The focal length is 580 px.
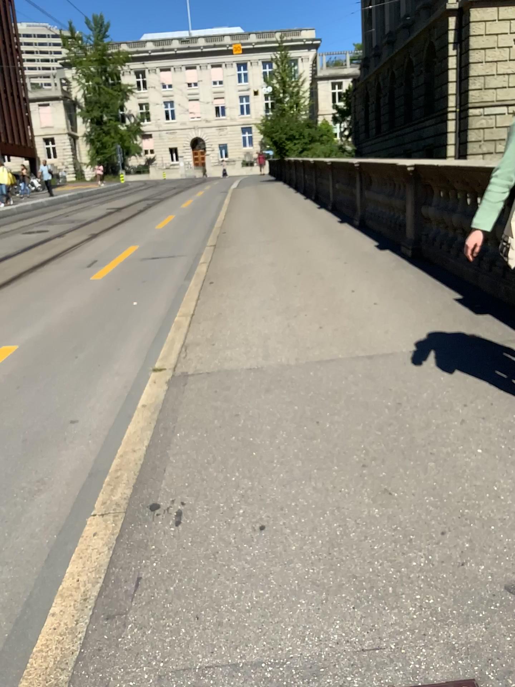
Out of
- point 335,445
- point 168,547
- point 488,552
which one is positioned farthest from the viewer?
point 335,445

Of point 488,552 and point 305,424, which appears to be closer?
point 488,552

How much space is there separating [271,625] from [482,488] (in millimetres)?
1036

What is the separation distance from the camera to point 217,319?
15.5 feet

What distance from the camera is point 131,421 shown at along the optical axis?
10.5ft

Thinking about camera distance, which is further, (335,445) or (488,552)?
(335,445)

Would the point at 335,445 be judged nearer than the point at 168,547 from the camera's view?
No

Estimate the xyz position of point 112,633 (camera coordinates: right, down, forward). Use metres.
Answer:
(-0.44, 0.88, 1.75)

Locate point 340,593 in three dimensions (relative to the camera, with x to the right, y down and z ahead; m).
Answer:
(0.26, 0.79, 1.80)

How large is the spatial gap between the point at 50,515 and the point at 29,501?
19cm

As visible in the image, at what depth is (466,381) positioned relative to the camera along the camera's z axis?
3291 millimetres

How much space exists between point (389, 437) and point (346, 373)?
903 mm

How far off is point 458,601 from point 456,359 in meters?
2.09

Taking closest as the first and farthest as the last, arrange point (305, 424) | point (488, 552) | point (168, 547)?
point (488, 552), point (168, 547), point (305, 424)

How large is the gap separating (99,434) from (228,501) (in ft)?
3.78

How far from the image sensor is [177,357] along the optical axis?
4078 mm

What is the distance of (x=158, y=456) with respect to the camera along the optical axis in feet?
9.09

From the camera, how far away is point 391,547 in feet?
6.50

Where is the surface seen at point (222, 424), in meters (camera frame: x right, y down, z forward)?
(-0.19, 0.43, 3.03)

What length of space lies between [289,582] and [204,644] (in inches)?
13.6

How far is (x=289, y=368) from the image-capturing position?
147 inches

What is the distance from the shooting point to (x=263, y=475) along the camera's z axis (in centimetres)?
253

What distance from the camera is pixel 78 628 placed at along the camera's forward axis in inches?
70.0
